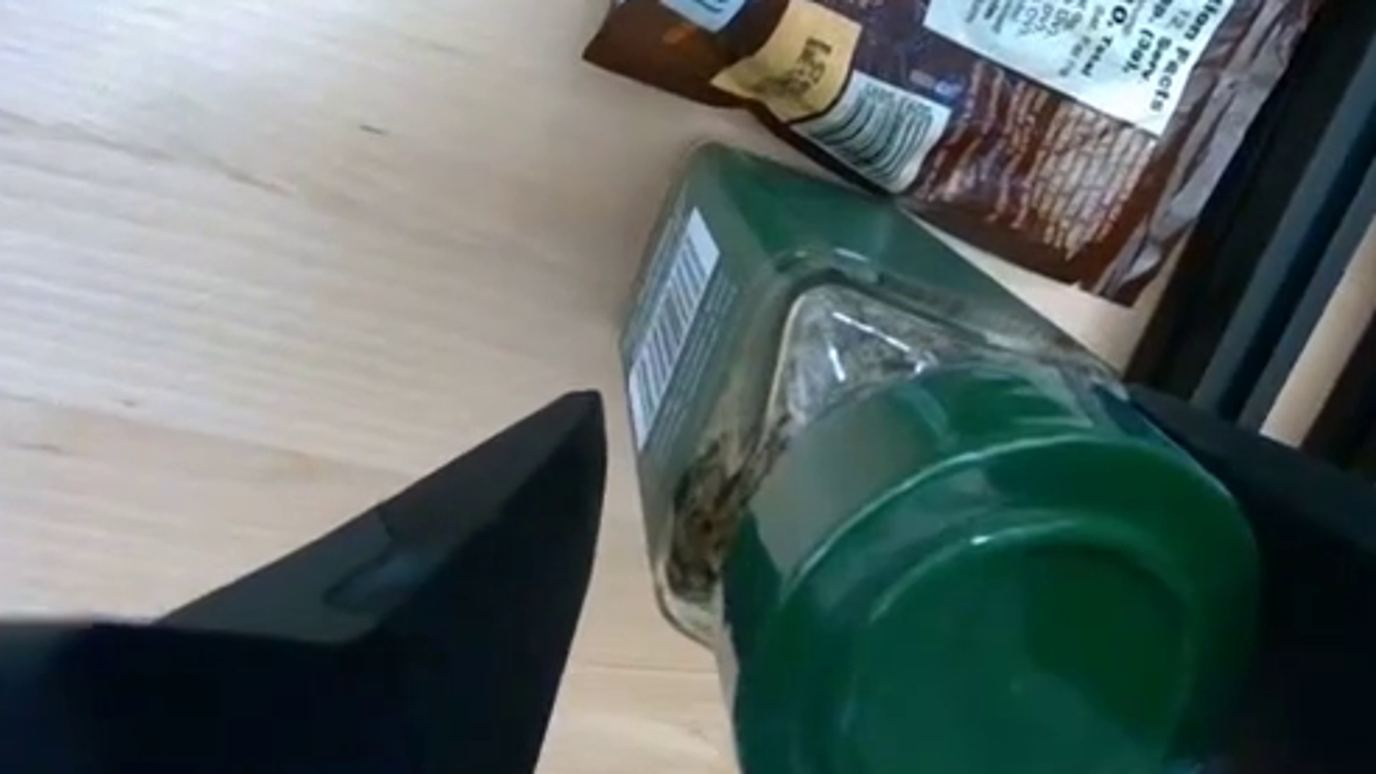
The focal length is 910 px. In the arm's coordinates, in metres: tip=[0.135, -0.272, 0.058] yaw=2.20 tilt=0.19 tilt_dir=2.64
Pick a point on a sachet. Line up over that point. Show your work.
Sachet: pixel (991, 6)
Spot straight below the gripper: (850, 434)
Gap right in the picture ≈ 0.036 m
Gap up in the picture ≈ 0.052 m
Picture right, in the arm's axes = (cos(yaw), sin(yaw)) = (cos(2.20), sin(2.20)) = (-0.589, 0.808)
Picture up, in the arm's axes = (-sin(yaw), cos(yaw)) = (-0.808, -0.589)
Move = gap right × picture right + gap up × picture up = 0.036 × (-0.589, 0.808) + 0.052 × (-0.808, -0.589) = (-0.063, -0.002) m
Goal = tip + move = (0.135, -0.272) + (-0.063, -0.002) = (0.072, -0.274) m
Distance to move = √((-0.063)² + (-0.002)²) = 0.063 m
Already lined up (within 0.02 m)? 0.063 ≥ 0.02, so no
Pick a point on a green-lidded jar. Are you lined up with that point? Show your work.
Green-lidded jar: pixel (991, 535)
Spot straight below the gripper: (850, 434)
Gap right in the picture ≈ -0.002 m
Gap up in the picture ≈ 0.014 m, ignoring height (the point only appears below the landing spot because of the viewpoint)
Picture right, in the arm's axes = (cos(yaw), sin(yaw)) = (cos(2.20), sin(2.20)) = (-0.589, 0.808)
Picture up, in the arm's axes = (-sin(yaw), cos(yaw)) = (-0.808, -0.589)
Move = gap right × picture right + gap up × picture up = -0.002 × (-0.589, 0.808) + 0.014 × (-0.808, -0.589) = (-0.010, -0.010) m
Goal = tip + move = (0.135, -0.272) + (-0.010, -0.010) = (0.125, -0.282) m
Distance to move = √((-0.010)² + (-0.010)²) = 0.014 m
Lined up (within 0.02 m)? 0.014 < 0.02, so yes
